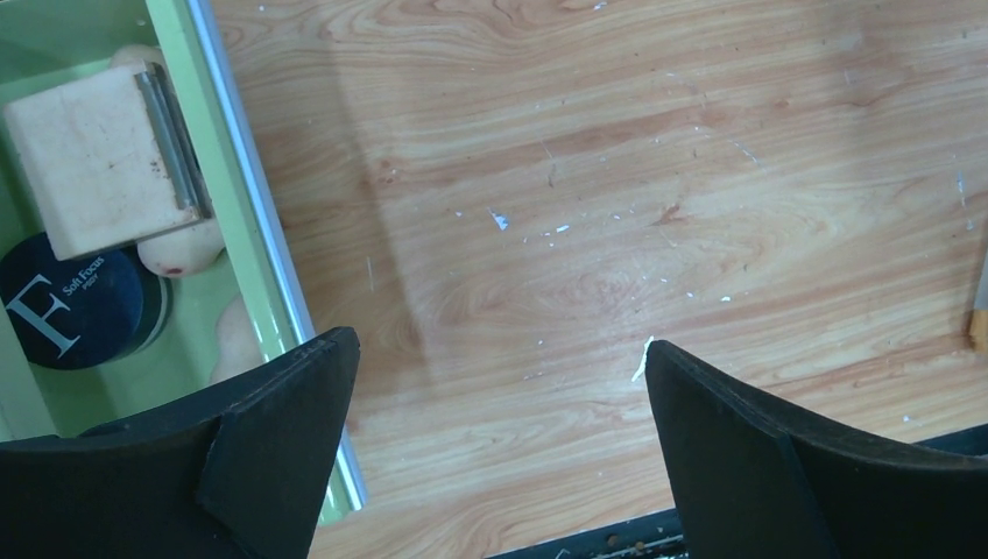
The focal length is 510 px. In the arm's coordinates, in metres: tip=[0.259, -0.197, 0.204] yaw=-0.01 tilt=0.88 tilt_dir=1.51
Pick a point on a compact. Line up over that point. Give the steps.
Compact: pixel (84, 303)
Going straight down, the gripper lands at: (485, 314)
Error right in the picture ≈ -0.183 m
Error up in the picture ≈ 0.007 m
Picture right, in the arm's axes = (cos(yaw), sin(yaw)) = (cos(-0.01), sin(-0.01)) = (1.000, -0.010)
Picture up, in the arm's axes = (-sin(yaw), cos(yaw)) = (0.010, 1.000)
Move = error right * picture right + error up * picture up = -0.183 * (1.000, -0.010) + 0.007 * (0.010, 1.000) = (-0.183, 0.009) m
Goal = tip + move = (0.259, -0.197) + (-0.183, 0.009) = (0.076, -0.188) m
Length of the move = sqrt((-0.183)^2 + 0.009^2) = 0.183 m
Lined up already (within 0.02 m)? 0.183 >= 0.02, so no
